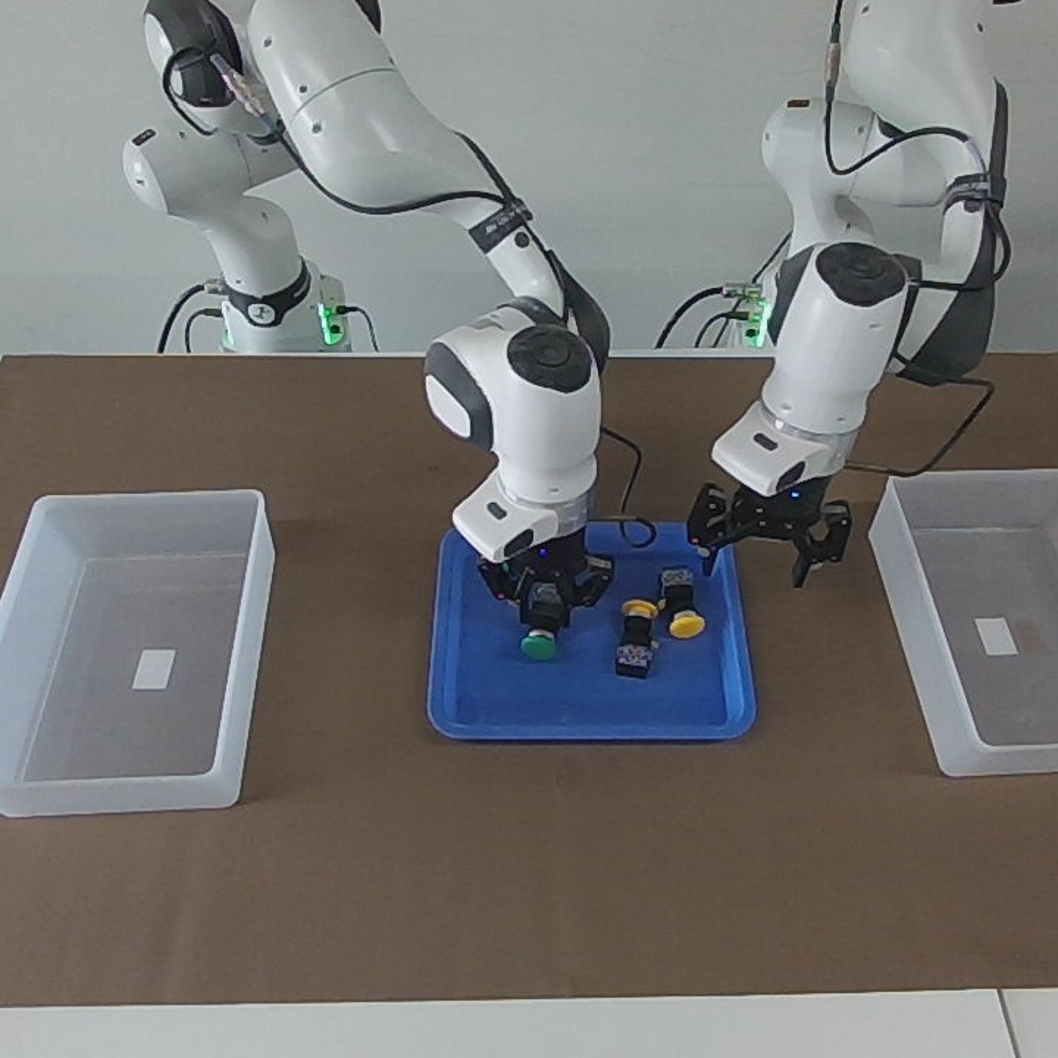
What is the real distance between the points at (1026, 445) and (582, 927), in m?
0.827
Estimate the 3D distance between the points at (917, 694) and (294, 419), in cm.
81.6
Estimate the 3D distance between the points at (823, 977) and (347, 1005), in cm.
41.5
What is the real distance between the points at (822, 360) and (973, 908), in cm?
52.8
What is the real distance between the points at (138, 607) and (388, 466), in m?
0.329
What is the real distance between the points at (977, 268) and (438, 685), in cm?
62.5
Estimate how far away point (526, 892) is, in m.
0.832
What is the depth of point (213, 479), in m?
1.107
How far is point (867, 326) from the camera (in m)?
0.673
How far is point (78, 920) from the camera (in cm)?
80.8
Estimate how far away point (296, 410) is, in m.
1.178
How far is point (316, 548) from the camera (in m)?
1.050
